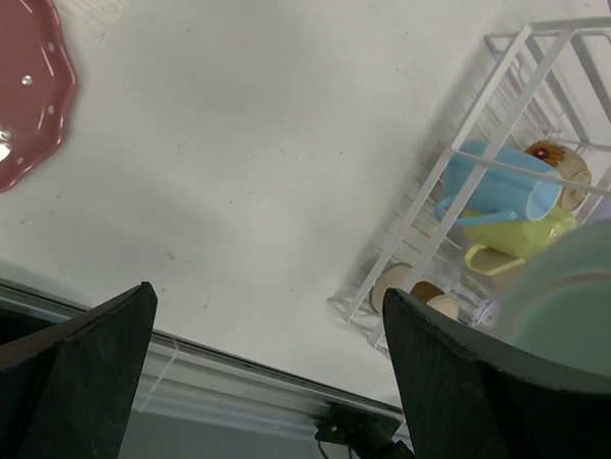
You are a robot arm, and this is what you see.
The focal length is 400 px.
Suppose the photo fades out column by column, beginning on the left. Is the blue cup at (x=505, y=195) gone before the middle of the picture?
No
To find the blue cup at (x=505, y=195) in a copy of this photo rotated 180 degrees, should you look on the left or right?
Left
